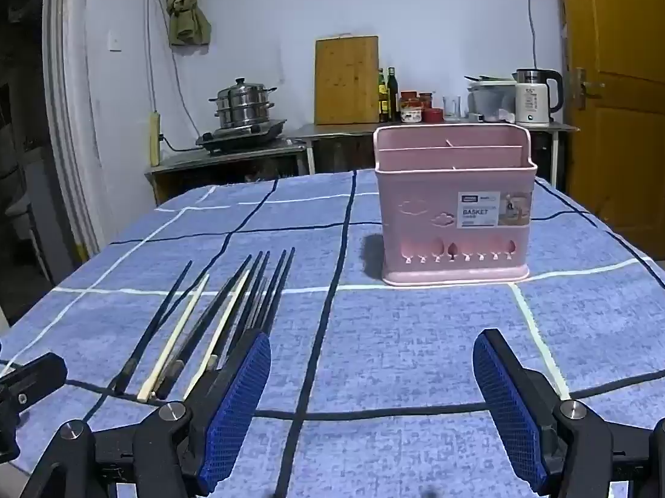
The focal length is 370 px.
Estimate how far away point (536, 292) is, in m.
0.310
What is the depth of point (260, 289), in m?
0.360
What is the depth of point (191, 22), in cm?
147.5
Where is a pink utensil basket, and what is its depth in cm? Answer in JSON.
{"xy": [454, 184], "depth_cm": 30.9}
